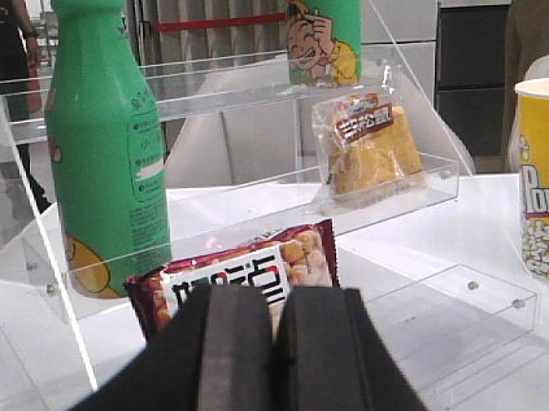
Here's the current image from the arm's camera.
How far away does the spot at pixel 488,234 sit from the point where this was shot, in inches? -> About 28.0 inches.
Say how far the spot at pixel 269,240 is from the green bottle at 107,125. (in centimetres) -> Looks like 12.1 centimetres.
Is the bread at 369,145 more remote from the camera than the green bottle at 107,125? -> yep
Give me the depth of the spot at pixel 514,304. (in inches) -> 21.9 inches, roughly.
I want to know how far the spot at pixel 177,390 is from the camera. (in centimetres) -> Roughly 8.3 centimetres from the viewpoint.
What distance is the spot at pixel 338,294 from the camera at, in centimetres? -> Its depth is about 11.1 centimetres.
